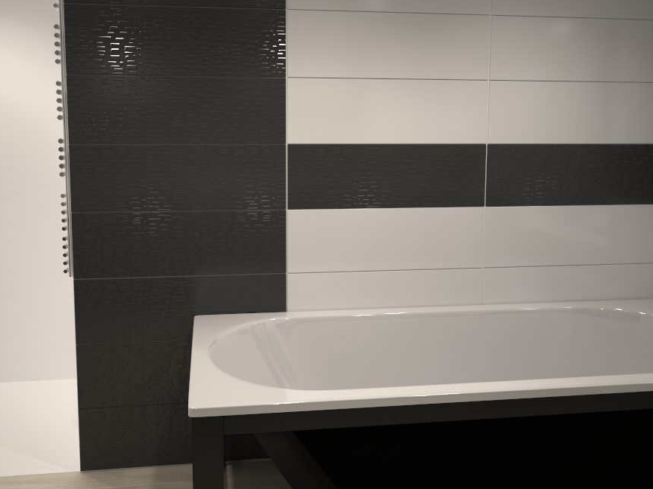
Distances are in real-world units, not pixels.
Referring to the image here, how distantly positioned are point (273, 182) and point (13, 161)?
1.82m

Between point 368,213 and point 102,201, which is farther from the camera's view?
point 368,213

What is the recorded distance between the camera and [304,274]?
2932 mm

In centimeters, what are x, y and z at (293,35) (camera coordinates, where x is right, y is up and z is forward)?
(-14, 87, 276)

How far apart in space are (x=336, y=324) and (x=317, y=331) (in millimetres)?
91

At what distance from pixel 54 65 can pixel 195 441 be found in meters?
2.66

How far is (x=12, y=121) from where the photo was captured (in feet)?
12.2

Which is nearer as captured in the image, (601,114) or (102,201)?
(102,201)

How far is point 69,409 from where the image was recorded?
3.57 metres

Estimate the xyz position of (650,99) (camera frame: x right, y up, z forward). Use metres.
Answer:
(1.48, 0.67, 3.09)

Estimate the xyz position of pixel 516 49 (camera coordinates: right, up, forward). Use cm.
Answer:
(84, 86, 294)

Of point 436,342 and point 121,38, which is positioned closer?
point 121,38

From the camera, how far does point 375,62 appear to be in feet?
9.32

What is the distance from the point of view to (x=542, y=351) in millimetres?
3066

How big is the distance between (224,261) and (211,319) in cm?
25

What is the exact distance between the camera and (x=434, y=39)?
9.42 ft

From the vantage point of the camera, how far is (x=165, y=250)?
9.21ft

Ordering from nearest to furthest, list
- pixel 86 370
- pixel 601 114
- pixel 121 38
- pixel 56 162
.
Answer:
1. pixel 121 38
2. pixel 86 370
3. pixel 601 114
4. pixel 56 162

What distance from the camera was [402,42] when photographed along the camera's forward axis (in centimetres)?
285

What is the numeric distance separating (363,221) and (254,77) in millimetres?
779

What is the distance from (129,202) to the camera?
9.02 feet

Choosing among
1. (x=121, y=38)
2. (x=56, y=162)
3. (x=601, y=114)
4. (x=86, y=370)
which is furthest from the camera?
(x=56, y=162)

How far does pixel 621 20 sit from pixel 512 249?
44.8 inches
